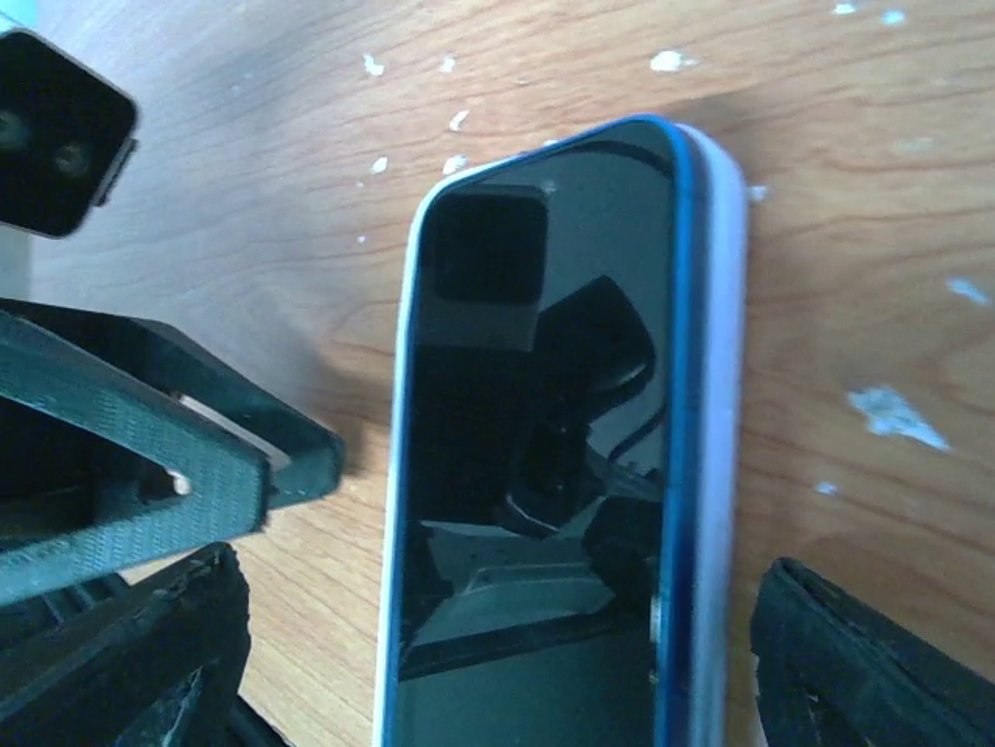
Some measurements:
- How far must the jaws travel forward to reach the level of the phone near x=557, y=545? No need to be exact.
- ~1 centimeter
